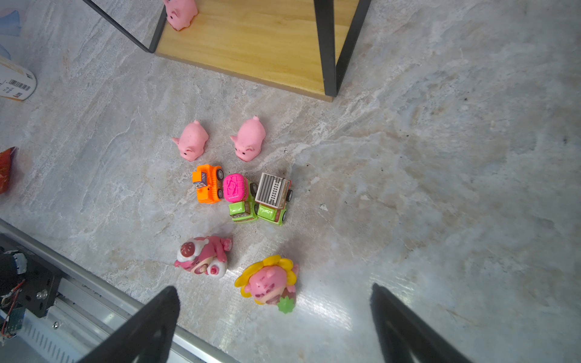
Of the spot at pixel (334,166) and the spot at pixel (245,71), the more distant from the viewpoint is the spot at pixel (245,71).
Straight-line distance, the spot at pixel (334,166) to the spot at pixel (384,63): 11.9 cm.
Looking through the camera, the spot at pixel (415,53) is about 21.4 cm away.
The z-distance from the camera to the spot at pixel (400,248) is 19.7 cm.
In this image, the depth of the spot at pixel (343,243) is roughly 21.3 cm.
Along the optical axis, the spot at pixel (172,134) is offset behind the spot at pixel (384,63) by 7.4 cm.
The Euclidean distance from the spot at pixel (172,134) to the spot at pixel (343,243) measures 26.7 cm.
